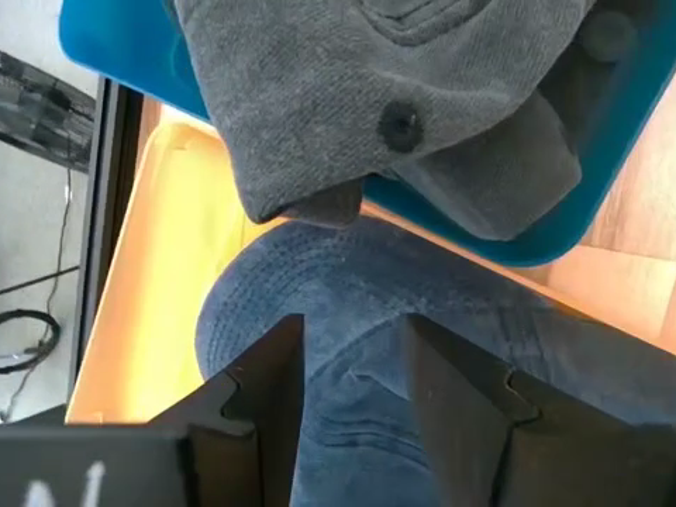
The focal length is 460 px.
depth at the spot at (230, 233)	25.9 cm.
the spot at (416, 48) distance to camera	9.1 cm.
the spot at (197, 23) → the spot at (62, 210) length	197.9 cm.
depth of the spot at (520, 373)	7.4 cm.
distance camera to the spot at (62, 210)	175.0 cm.
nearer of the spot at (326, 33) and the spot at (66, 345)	The spot at (326, 33).
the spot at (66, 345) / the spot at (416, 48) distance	204.4 cm.
